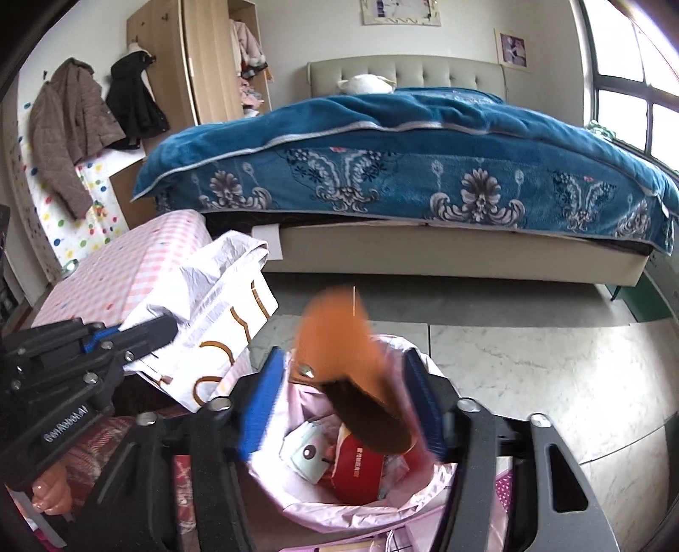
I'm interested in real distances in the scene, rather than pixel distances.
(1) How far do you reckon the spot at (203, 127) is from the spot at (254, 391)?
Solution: about 79.6 cm
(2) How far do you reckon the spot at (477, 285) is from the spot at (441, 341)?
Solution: about 28.8 cm
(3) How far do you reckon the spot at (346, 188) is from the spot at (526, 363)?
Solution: about 64.0 cm
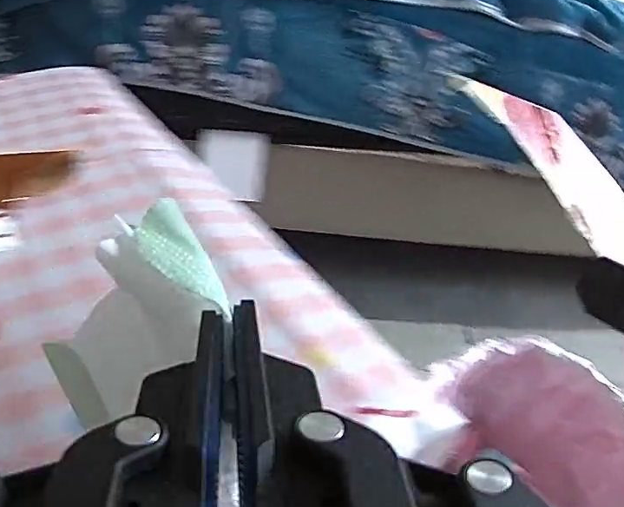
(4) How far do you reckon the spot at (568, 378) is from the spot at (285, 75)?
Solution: about 47.8 cm
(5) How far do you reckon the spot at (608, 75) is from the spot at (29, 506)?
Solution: about 79.8 cm
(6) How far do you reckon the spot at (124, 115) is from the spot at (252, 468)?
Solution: about 41.6 cm
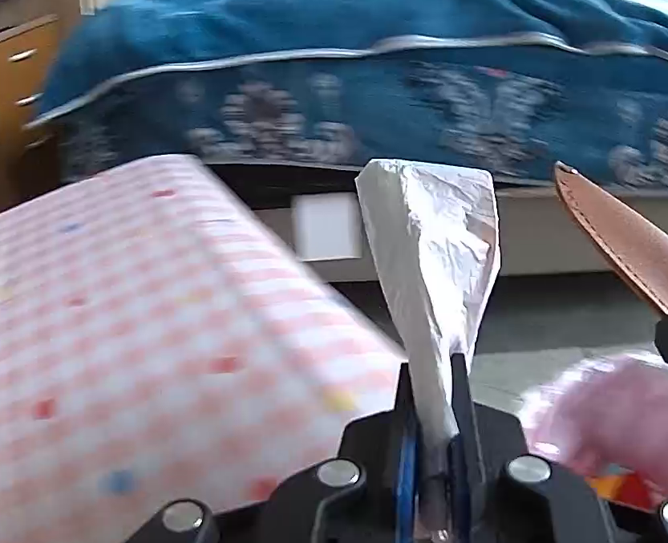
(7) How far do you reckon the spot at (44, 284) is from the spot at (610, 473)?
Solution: about 57.6 cm
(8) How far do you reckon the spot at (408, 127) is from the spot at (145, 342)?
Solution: about 44.6 cm
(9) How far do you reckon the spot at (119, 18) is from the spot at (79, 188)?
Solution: about 22.7 cm
